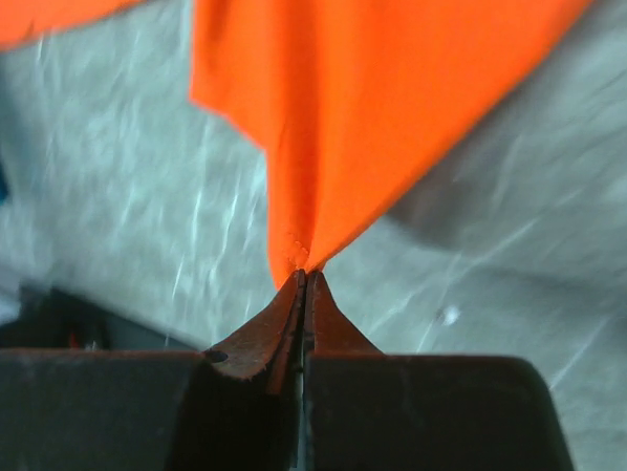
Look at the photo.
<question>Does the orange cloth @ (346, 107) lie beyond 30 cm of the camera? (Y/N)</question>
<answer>N</answer>
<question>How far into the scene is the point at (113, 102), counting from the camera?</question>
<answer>28.3 cm</answer>
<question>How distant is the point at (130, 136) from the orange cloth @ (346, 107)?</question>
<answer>18.1 cm</answer>
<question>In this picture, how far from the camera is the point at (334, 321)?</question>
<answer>9.7 cm</answer>
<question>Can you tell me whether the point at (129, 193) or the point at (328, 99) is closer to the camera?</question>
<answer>the point at (328, 99)</answer>
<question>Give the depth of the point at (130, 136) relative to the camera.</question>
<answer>28.3 cm</answer>
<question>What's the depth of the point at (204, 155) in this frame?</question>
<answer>24.1 cm</answer>
